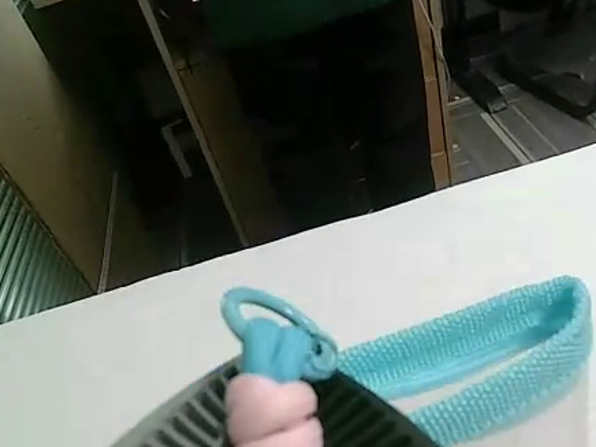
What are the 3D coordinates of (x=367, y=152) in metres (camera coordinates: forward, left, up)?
(1.276, -0.143, 0.147)

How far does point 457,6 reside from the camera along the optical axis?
209.1cm

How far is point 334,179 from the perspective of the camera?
1251mm

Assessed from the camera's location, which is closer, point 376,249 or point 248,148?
point 376,249

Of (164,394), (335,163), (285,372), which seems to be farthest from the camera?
(335,163)

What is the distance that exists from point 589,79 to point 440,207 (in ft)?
5.505

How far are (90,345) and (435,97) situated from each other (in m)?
1.089

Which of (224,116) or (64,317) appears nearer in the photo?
(64,317)

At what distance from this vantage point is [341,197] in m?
1.284

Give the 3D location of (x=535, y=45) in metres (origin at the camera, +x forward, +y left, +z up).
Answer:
(2.181, -0.840, 0.629)

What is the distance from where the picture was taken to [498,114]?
6.422 ft

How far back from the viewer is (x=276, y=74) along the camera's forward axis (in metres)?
1.095

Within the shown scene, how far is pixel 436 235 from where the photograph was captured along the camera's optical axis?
19.40 inches

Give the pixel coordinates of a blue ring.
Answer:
[271, 321]

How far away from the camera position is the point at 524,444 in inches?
13.41

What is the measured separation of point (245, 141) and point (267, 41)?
463 mm

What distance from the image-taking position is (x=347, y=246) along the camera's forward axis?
0.510 m

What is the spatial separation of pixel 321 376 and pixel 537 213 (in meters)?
0.411
